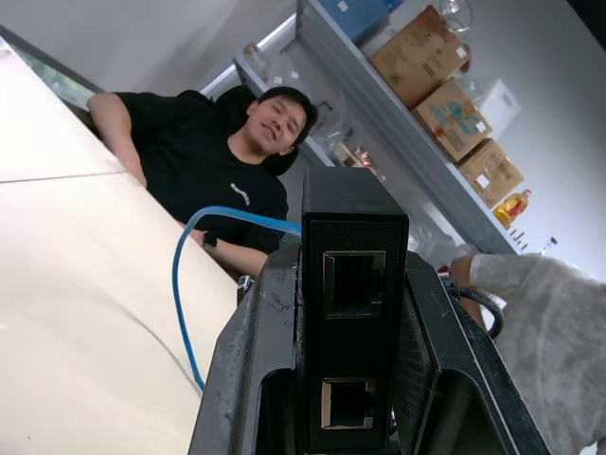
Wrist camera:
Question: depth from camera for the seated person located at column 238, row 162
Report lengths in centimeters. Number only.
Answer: 103

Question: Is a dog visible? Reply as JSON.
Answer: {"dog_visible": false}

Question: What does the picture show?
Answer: A tilted view past a black device with two ports shows a man in a black T-shirt and cap at a pale table, with part of another person on the right and shelves of boxes behind.

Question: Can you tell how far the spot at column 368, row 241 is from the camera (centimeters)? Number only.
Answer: 7

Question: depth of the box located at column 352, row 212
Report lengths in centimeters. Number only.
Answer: 7

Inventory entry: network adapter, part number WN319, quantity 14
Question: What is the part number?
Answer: The part number is WN319.

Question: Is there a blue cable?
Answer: Yes, there is.

